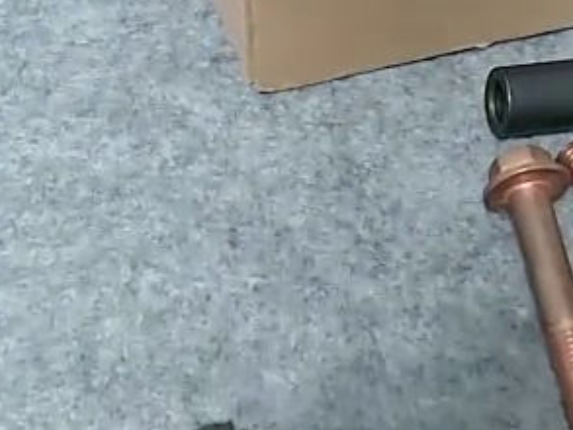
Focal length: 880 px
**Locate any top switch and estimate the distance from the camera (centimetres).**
not in this picture

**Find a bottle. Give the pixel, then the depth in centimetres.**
not visible

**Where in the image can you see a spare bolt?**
[556, 301]

